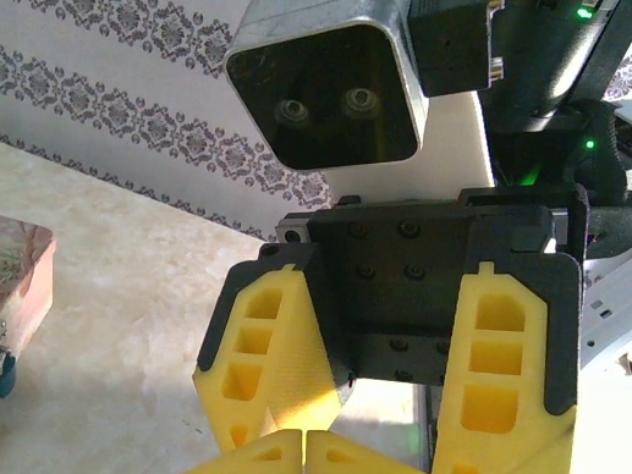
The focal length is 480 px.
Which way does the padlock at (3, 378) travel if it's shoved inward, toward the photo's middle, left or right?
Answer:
right
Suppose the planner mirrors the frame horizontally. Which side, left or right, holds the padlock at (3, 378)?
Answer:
right
